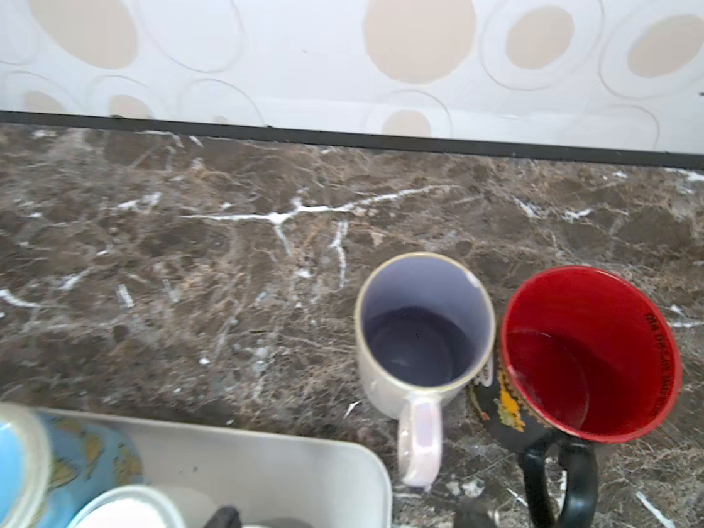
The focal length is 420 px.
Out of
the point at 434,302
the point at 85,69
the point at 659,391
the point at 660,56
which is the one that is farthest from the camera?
the point at 85,69

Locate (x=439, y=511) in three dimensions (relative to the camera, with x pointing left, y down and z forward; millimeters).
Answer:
(-67, 177, 312)

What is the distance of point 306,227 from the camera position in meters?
0.429

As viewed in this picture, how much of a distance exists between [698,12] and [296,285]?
406mm

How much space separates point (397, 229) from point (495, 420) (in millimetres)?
195

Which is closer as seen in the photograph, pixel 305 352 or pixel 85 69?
pixel 305 352

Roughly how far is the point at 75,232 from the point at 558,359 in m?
0.477

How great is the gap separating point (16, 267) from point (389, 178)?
0.386 metres

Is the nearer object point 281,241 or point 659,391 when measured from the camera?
point 659,391

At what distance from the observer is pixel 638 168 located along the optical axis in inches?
17.68

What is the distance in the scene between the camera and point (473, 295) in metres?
0.275

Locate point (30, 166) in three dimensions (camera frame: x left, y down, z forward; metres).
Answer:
(0.360, -0.100, 0.474)

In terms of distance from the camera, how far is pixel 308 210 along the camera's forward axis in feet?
1.436

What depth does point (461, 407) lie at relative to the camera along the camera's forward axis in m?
0.347

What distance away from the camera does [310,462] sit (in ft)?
1.066

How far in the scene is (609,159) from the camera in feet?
1.543

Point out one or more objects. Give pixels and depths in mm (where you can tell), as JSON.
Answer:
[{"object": "pearly mug", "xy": [425, 338]}, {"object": "bench", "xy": [137, 226], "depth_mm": 435}, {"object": "red-lined black mug", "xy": [589, 351], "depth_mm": 329}]

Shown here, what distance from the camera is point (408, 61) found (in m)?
0.435
